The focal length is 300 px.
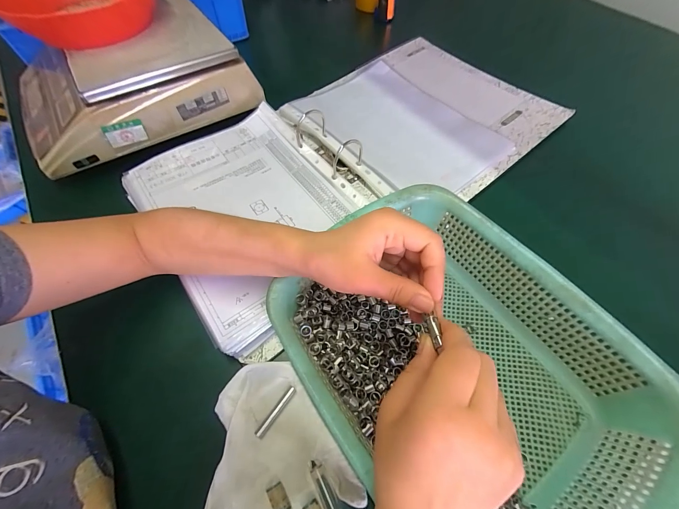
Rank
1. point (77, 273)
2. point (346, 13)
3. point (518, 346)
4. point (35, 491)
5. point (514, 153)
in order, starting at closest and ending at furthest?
point (35, 491)
point (77, 273)
point (518, 346)
point (514, 153)
point (346, 13)

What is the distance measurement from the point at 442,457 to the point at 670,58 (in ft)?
3.134

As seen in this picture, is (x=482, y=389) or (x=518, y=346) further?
(x=518, y=346)

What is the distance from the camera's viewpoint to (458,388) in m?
0.156

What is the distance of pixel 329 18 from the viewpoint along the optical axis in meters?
0.742

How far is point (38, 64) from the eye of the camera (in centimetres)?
46.7

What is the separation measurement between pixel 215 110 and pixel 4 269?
13.31 inches

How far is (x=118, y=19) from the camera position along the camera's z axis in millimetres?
372

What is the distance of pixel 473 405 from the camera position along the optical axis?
15.3 centimetres

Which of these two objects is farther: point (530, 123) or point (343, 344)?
point (530, 123)

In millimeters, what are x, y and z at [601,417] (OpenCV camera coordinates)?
(225, 140, 256)

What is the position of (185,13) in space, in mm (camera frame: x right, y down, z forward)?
(-234, -368, 454)

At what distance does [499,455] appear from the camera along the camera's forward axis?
0.148m

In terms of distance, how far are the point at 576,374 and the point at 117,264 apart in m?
0.428

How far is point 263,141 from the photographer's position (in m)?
0.443

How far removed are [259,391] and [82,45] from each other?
48.4 centimetres

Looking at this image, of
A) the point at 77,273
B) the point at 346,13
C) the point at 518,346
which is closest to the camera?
the point at 77,273

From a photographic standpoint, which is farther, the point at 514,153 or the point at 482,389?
the point at 514,153

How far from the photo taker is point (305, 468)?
254 mm

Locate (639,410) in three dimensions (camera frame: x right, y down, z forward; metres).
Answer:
(0.234, 0.122, 0.232)

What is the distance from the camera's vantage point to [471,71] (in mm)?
567

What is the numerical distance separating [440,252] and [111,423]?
33.7 cm

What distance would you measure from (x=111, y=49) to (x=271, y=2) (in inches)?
20.04
